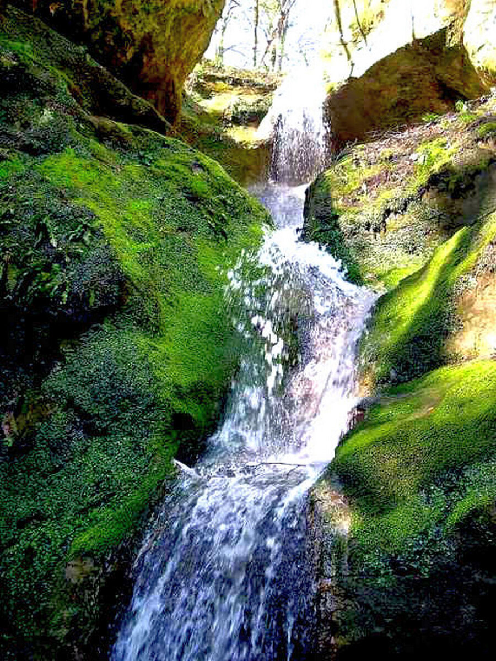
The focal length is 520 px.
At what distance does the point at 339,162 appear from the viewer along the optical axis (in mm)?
9617

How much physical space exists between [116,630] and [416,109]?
12.8 metres

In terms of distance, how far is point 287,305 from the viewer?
657cm

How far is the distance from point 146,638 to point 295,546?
1283 millimetres

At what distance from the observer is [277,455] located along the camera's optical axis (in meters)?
5.25

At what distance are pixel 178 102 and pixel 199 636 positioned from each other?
10782 millimetres

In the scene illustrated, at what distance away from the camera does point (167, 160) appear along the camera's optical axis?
792cm

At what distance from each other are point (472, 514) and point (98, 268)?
4.04 metres

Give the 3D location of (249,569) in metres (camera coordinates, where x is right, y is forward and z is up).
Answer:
(0.01, 3.42, -1.57)

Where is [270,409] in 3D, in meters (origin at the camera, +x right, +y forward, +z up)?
(0.25, 5.63, -0.86)

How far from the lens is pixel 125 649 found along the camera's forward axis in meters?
3.59

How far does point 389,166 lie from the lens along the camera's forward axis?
876cm

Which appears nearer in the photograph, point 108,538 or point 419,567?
point 419,567

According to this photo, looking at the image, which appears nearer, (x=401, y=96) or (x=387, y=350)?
(x=387, y=350)

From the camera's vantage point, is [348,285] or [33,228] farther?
[348,285]

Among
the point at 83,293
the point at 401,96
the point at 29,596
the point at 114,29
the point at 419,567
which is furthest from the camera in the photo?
the point at 401,96

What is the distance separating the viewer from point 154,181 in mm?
7332

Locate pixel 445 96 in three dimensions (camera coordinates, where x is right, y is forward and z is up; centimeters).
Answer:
(462, 1216, 548)

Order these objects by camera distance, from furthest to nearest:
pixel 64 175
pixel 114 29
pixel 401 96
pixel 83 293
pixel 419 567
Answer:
pixel 401 96 → pixel 114 29 → pixel 64 175 → pixel 83 293 → pixel 419 567

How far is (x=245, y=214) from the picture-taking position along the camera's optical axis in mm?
7984

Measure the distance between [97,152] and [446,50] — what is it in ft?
27.7

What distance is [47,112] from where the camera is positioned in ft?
22.6

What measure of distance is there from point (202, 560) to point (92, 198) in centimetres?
428
